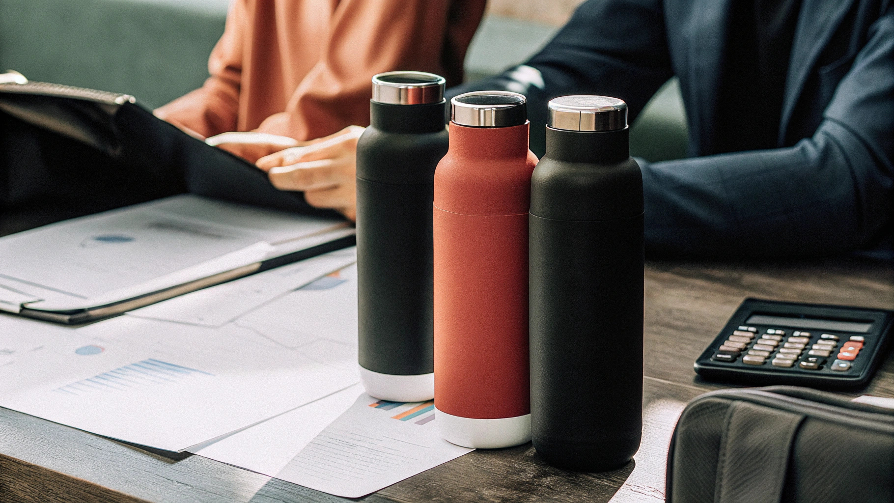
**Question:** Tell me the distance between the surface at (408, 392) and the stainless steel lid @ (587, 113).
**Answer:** Roughly 27.1 centimeters

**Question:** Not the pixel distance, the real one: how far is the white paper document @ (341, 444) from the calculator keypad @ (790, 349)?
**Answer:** Roughly 36.7 centimeters

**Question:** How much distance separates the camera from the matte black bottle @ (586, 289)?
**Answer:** Roughly 85.5 centimeters

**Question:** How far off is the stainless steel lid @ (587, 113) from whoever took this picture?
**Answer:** Roughly 84.2 centimeters

